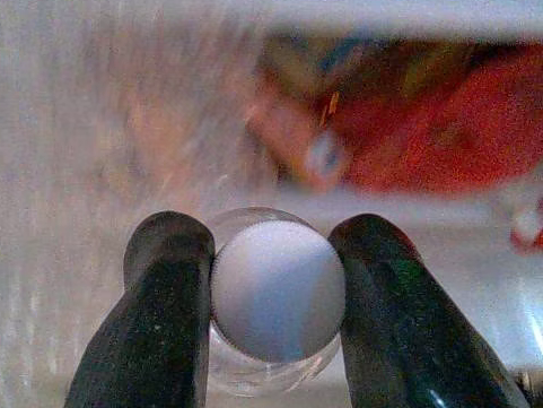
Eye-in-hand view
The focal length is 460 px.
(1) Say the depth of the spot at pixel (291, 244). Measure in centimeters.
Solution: The depth is 8.9 cm.
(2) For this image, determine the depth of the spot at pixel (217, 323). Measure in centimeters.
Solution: Looks like 8.5 cm.
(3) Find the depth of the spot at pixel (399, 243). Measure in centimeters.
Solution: It's 8.5 cm away.
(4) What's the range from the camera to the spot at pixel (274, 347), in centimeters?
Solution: Close to 8.4 cm.
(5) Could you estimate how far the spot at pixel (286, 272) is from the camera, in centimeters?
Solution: 8.7 cm, roughly.
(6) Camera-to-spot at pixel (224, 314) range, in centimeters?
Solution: Its depth is about 8.4 cm.
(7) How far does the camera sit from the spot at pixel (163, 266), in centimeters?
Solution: It's about 7.7 cm away.
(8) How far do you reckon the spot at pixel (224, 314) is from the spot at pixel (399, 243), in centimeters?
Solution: About 3.4 cm.
